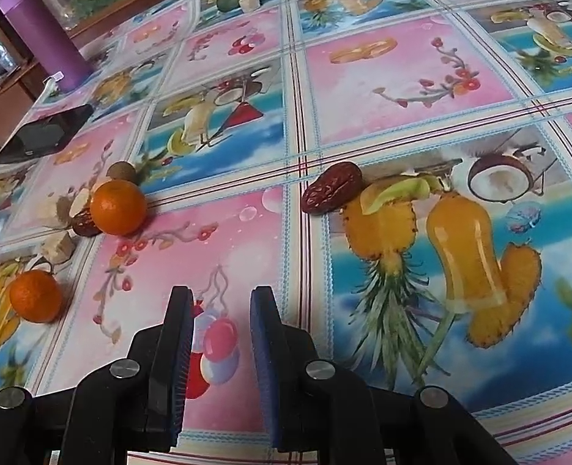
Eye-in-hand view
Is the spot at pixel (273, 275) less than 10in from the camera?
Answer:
Yes
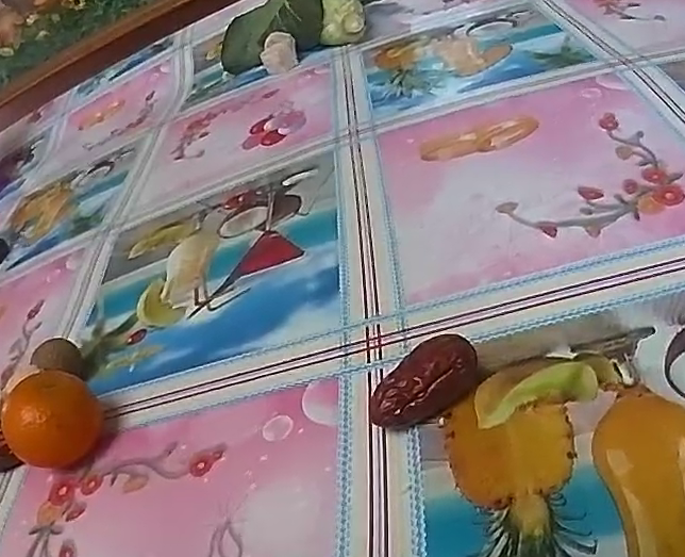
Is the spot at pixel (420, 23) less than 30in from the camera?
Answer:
Yes
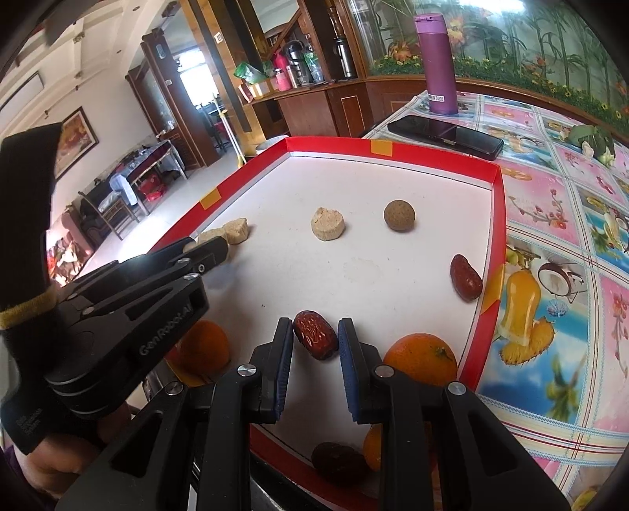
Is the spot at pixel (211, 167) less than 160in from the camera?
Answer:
Yes
